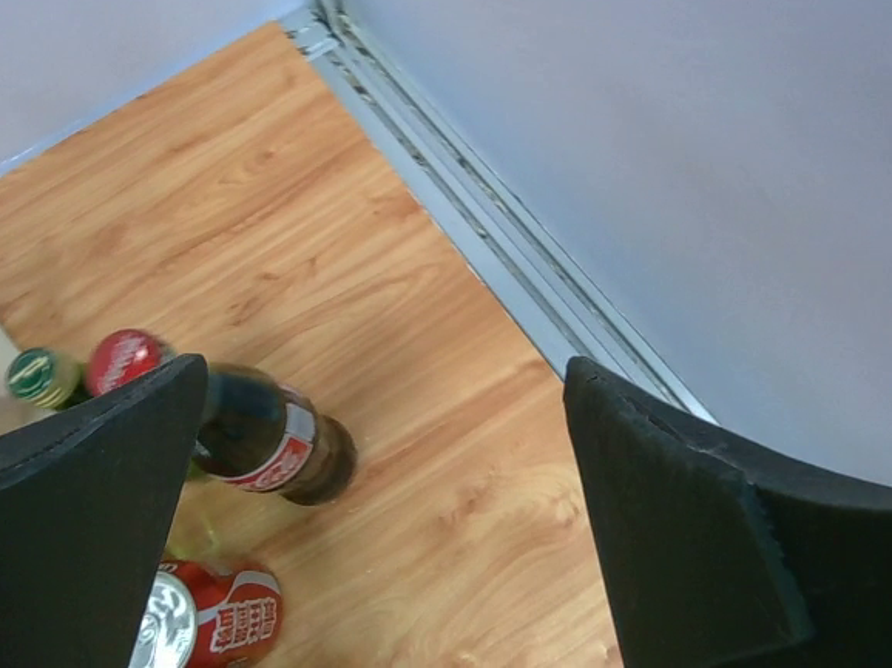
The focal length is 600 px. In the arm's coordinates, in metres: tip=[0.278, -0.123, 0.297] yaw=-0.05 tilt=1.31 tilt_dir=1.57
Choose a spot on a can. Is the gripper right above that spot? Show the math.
Can: pixel (236, 617)
Going straight down, the gripper lands at: (466, 502)
Error right in the image ≈ -0.120 m
Error up in the image ≈ -0.067 m
Image right, in the arm's axes = (cos(yaw), sin(yaw)) = (cos(-0.05), sin(-0.05)) = (0.999, -0.050)
Image up, in the arm's axes = (-sin(yaw), cos(yaw)) = (0.050, 0.999)
Move = error right × image right + error up × image up = -0.120 × (0.999, -0.050) + (-0.067) × (0.050, 0.999) = (-0.123, -0.061) m
Target = tip + move = (0.278, -0.123) + (-0.123, -0.061) = (0.155, -0.184) m
Distance to move = √((-0.123)² + (-0.061)²) = 0.137 m
Lined up (within 0.02 m)? 0.137 ≥ 0.02, so no
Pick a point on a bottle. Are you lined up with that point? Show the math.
Bottle: pixel (45, 378)
Going straight down, the gripper lands at: (466, 502)
Error right in the image ≈ -0.179 m
Error up in the image ≈ 0.035 m
Image right, in the arm's axes = (cos(yaw), sin(yaw)) = (cos(-0.05), sin(-0.05)) = (0.999, -0.050)
Image up, in the arm's axes = (-sin(yaw), cos(yaw)) = (0.050, 0.999)
Move = error right × image right + error up × image up = -0.179 × (0.999, -0.050) + 0.035 × (0.050, 0.999) = (-0.177, 0.044) m
Target = tip + move = (0.278, -0.123) + (-0.177, 0.044) = (0.101, -0.079) m
Distance to move = √((-0.177)² + 0.044²) = 0.182 m
Lined up (within 0.02 m)? 0.182 ≥ 0.02, so no
